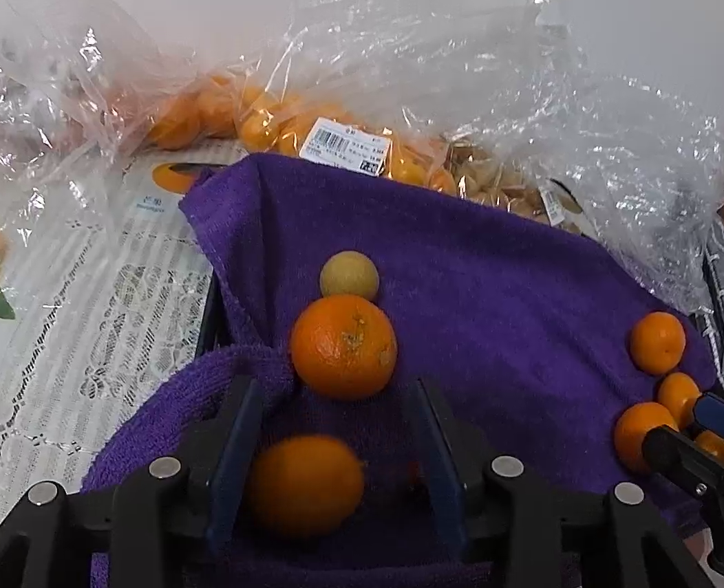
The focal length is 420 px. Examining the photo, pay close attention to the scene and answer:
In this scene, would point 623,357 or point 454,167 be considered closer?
point 623,357

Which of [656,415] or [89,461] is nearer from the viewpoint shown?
[89,461]

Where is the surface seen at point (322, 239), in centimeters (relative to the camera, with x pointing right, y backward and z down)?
(-2.1, -22.9, -3.0)

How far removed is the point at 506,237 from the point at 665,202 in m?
0.184

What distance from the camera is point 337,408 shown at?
162mm

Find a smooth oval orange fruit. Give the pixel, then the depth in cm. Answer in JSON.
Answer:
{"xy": [305, 486], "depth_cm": 11.1}

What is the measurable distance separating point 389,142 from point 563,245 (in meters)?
0.146

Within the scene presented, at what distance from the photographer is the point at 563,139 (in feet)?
1.020

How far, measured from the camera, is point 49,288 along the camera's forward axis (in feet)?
0.511

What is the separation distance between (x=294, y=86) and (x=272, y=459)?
0.268 meters

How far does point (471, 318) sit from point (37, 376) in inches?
8.39

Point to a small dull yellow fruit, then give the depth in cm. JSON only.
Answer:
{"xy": [349, 276], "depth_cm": 18.9}

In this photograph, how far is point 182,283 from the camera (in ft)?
0.614

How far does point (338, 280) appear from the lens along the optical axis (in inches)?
7.43

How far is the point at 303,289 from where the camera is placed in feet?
0.669

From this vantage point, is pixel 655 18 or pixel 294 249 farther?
pixel 655 18

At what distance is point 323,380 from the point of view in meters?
0.149

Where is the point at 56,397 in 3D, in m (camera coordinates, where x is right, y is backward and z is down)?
(-0.113, -0.125, 0.041)

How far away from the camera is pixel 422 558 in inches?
4.94
